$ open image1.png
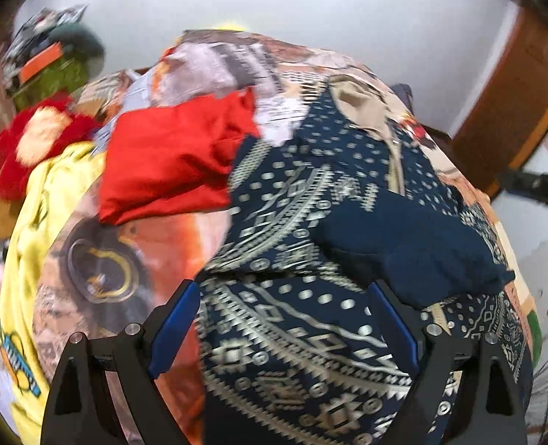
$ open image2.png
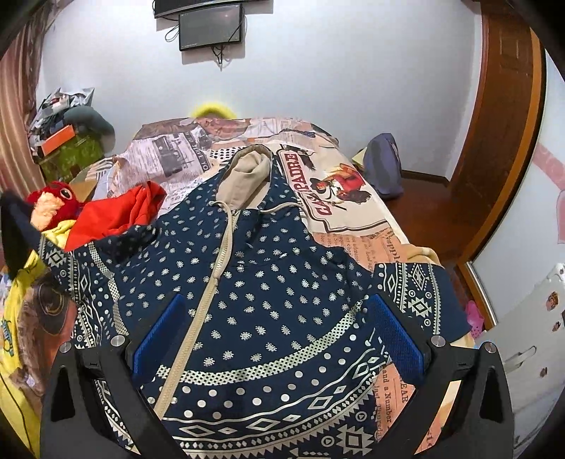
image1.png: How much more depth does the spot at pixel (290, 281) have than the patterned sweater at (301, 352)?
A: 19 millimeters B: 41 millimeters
B
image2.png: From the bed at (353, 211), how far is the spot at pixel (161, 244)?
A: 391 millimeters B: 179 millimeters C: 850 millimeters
A
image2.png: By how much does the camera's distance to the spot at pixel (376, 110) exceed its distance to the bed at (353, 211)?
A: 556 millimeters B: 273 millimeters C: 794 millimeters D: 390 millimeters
C
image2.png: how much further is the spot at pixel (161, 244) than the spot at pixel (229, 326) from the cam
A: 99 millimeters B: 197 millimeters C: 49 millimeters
A
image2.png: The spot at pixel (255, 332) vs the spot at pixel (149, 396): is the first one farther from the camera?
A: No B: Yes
B
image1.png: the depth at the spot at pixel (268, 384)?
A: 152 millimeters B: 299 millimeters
A
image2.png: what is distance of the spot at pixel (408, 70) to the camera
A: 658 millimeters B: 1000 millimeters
B
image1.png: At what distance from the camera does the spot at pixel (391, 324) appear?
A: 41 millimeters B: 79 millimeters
B
